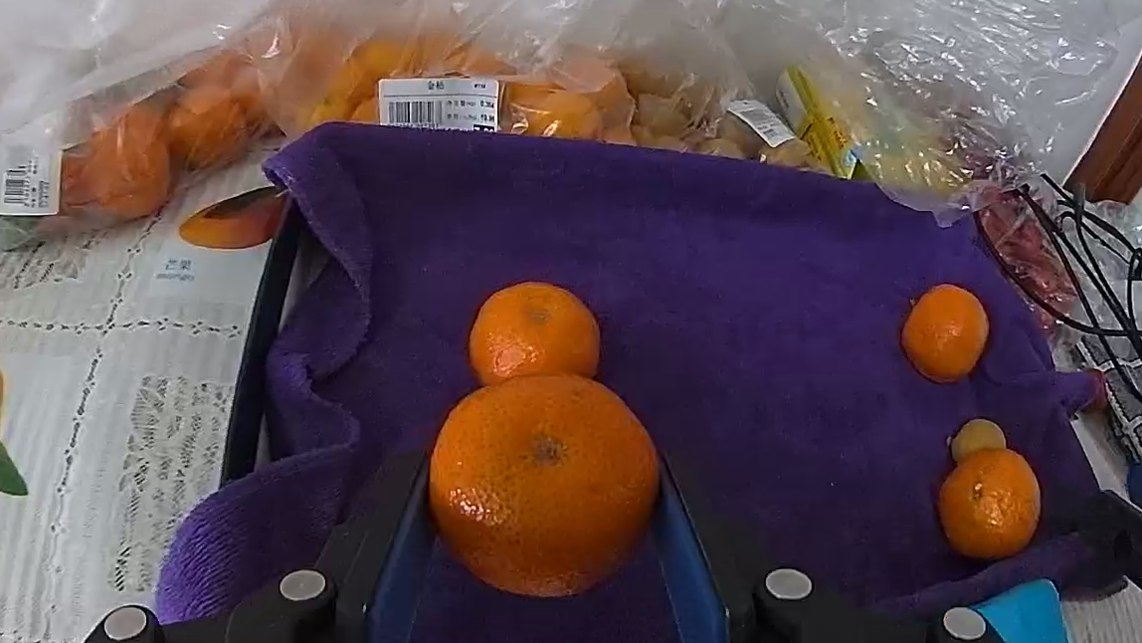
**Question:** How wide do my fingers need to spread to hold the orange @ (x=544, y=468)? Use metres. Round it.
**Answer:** 0.04 metres.

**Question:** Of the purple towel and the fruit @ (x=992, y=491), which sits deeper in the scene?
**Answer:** The purple towel.

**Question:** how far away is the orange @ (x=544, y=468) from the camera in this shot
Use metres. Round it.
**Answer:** 0.10 metres.

